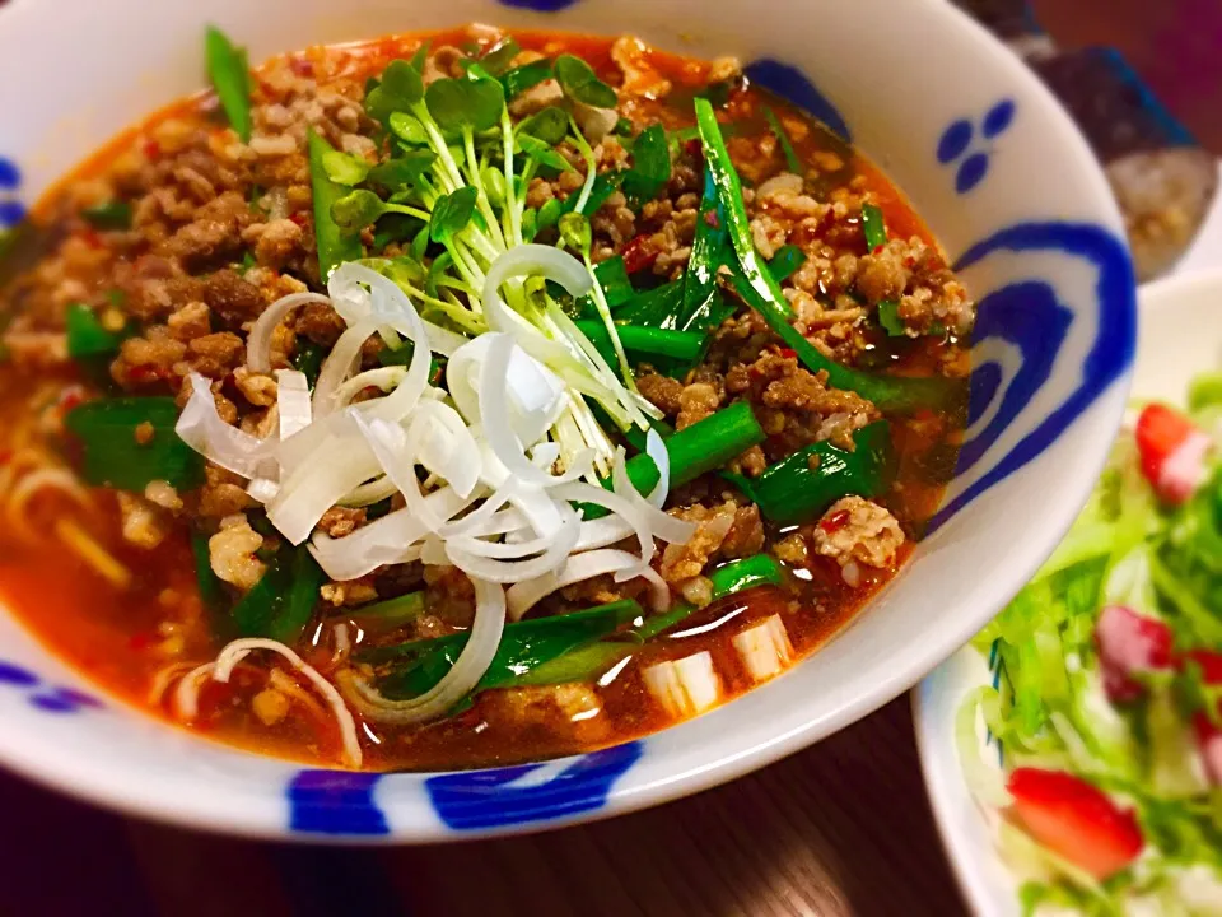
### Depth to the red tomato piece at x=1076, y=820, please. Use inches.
9.2in

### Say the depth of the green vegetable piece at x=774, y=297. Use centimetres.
24.1cm

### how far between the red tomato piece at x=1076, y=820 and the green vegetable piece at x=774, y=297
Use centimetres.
10.8cm

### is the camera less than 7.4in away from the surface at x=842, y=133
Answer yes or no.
no

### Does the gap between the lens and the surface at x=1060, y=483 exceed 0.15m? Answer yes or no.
yes

